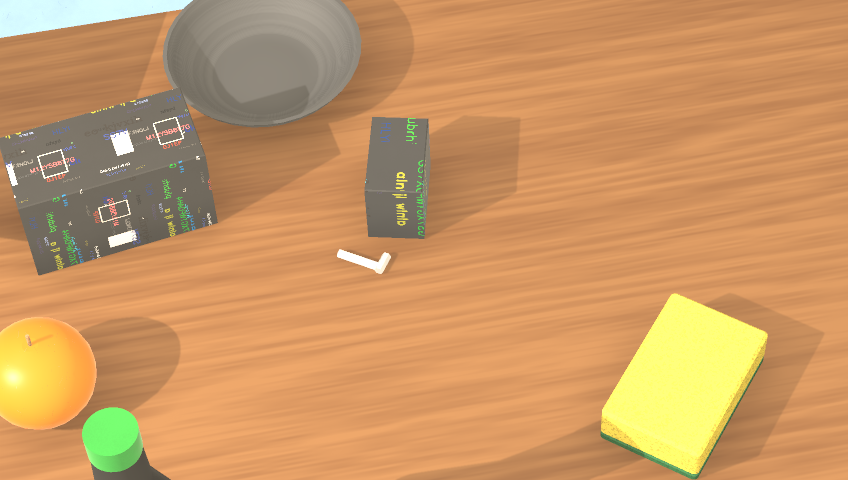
Given the bowl @ x=261, y=58 and the sponge @ x=683, y=385, the farther one from the lens is the bowl.
The spot at x=287, y=116 lies at roughly 1.5 meters from the camera.
Along the camera's viewing axis, the box @ x=397, y=177 is 1.4 meters out.
From where the picture was taken, the spot at x=42, y=266 is about 1.5 meters away.
The spot at x=621, y=115 sits 1.5 meters from the camera.
Taking depth into account, the box @ x=397, y=177 and the bowl @ x=261, y=58 are 0.2 meters apart.
